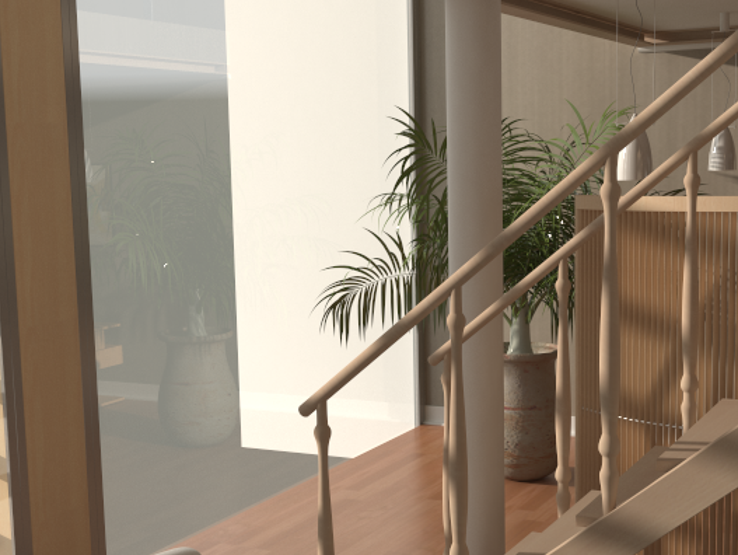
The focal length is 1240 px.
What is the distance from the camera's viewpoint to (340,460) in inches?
290

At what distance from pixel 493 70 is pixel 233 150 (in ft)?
6.76

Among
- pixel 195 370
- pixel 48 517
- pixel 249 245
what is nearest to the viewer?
pixel 48 517

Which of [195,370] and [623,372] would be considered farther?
[195,370]

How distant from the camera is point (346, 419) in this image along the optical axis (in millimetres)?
7407

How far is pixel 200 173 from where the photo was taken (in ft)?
19.6

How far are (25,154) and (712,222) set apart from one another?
260 centimetres

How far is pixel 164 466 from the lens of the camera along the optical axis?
5753mm

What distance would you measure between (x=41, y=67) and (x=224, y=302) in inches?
65.9

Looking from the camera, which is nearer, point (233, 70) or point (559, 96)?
point (233, 70)

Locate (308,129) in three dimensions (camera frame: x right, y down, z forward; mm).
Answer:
(-335, -817, 6924)

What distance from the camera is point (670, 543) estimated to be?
429 centimetres

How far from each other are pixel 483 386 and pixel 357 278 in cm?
231

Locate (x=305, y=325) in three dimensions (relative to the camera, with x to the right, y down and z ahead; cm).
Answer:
(-35, 27, 694)

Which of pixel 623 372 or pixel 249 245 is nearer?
pixel 623 372

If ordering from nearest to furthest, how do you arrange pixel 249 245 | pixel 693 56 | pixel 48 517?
1. pixel 48 517
2. pixel 249 245
3. pixel 693 56

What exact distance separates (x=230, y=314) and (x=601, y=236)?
7.80 feet

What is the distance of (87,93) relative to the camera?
17.1ft

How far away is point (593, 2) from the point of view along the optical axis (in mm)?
5841

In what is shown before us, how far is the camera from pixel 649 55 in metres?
7.54

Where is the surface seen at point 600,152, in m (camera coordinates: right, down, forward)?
(0.57, -0.31, 3.11)

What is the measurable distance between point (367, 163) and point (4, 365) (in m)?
3.30

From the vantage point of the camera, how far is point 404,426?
321 inches
